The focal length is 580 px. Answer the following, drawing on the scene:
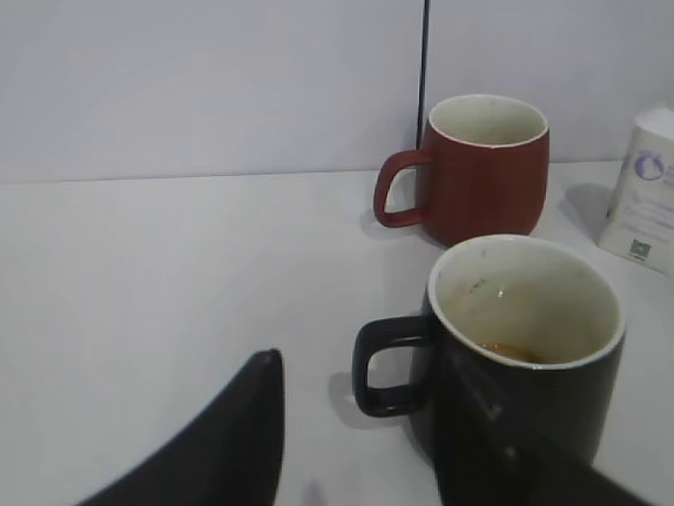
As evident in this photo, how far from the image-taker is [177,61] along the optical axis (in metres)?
0.434

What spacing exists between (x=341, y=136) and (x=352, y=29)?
87 millimetres

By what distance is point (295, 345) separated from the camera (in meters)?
0.338

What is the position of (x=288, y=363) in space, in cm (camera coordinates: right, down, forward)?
(-2.7, 6.2, 32.8)

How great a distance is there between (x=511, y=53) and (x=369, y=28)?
111mm

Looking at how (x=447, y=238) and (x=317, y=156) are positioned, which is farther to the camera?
(x=317, y=156)

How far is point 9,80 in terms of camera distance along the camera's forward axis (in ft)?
1.443

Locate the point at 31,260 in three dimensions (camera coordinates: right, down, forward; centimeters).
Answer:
(-21.4, 0.5, 41.0)

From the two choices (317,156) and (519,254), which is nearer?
(519,254)

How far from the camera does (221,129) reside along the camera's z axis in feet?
1.540

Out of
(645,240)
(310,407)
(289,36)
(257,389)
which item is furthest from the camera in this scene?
(289,36)

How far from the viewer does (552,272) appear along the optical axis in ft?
0.885

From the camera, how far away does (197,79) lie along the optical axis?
443 millimetres

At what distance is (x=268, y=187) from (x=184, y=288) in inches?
5.15

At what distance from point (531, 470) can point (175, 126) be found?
0.440 m

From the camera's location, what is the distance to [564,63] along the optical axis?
444mm

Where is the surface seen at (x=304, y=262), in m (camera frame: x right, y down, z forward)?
(-0.022, 0.006, 0.398)

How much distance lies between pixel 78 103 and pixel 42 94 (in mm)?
26

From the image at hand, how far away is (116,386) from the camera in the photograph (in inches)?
12.57

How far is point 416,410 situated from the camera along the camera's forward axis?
0.271m

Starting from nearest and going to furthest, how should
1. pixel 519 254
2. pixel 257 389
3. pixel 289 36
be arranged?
pixel 257 389
pixel 519 254
pixel 289 36

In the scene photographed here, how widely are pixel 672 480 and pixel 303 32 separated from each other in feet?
1.169
